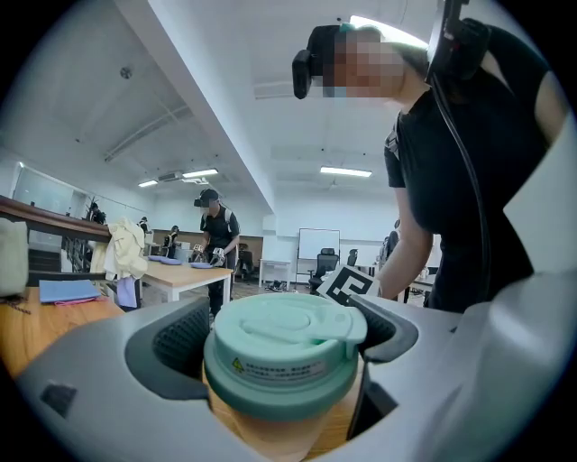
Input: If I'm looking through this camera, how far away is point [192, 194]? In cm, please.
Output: Around 411.1 cm.
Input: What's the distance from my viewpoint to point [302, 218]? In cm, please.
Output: Point [302, 218] sits about 413.6 cm away.
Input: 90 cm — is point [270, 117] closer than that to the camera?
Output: Nope.
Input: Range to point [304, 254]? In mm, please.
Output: That's 3953 mm.
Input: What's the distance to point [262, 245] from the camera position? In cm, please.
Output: 414.1 cm.
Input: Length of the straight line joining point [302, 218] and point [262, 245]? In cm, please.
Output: Roughly 147.6 cm in a straight line.
